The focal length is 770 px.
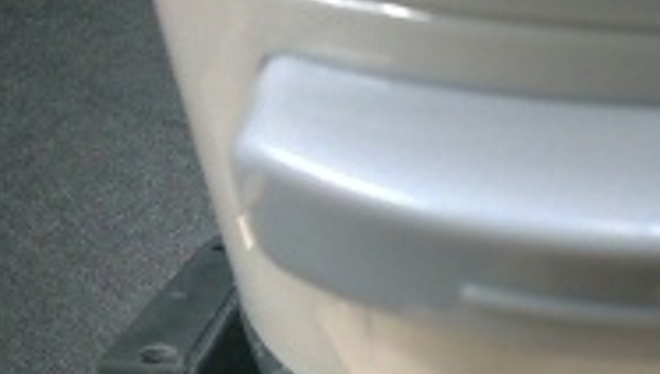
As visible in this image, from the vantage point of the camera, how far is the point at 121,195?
0.241 metres

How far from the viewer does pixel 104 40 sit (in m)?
0.305

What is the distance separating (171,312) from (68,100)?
21.2 centimetres

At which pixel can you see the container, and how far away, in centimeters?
(591,206), 4.5 centimeters

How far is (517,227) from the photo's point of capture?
4.5cm

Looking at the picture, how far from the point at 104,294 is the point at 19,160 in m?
0.068

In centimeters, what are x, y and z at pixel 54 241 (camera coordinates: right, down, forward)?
(-7.6, 1.6, 23.1)

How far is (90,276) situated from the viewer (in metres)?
0.220

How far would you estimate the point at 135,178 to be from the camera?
24.7 centimetres

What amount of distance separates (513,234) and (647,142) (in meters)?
0.010

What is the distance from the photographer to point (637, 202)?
44 millimetres

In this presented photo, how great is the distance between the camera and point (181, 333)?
0.080 meters

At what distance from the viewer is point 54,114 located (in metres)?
0.274

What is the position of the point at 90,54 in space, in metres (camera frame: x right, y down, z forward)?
(-0.085, -0.048, 0.299)

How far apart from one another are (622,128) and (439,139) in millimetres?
11
